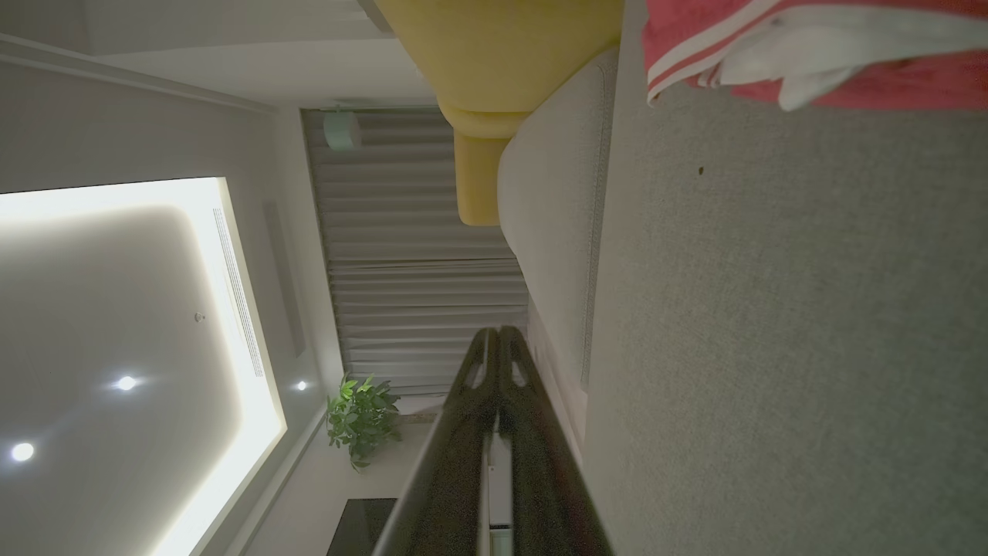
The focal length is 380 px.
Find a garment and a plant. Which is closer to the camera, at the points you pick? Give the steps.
Garment: pixel (810, 54), depth ≈ 10.0 cm
Plant: pixel (363, 418), depth ≈ 337.1 cm
Comparison: 10.0 < 337.1
Closer: garment
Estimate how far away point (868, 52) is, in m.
0.087
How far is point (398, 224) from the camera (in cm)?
366.3
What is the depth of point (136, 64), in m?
1.678
